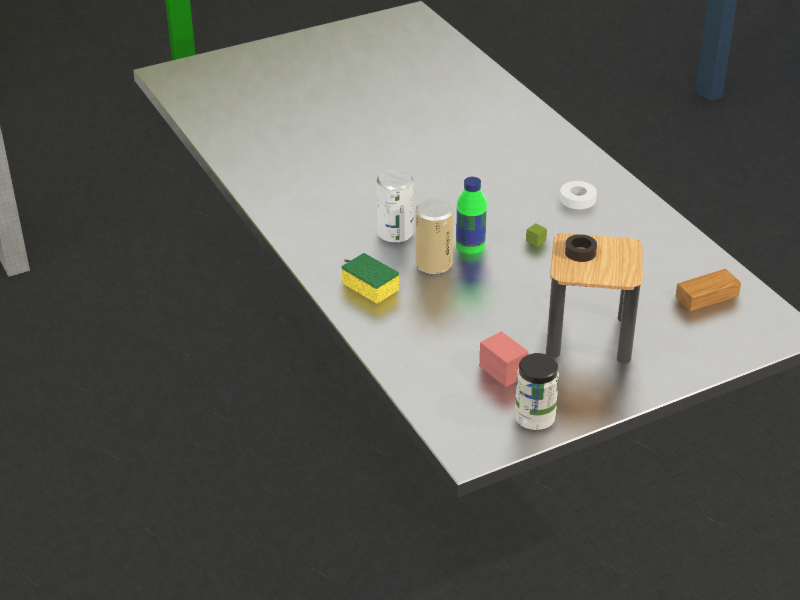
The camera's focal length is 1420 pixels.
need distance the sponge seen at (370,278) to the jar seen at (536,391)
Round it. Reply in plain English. 43 cm
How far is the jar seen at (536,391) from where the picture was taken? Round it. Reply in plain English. About 213 cm.
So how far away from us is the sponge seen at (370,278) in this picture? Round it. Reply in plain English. 243 cm, roughly.
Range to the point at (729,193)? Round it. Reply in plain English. Somewhere near 417 cm.
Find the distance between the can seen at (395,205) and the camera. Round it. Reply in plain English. About 253 cm.
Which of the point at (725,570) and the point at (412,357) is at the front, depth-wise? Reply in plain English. I'd say the point at (412,357).
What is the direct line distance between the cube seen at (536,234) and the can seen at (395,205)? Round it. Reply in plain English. They're about 26 cm apart.
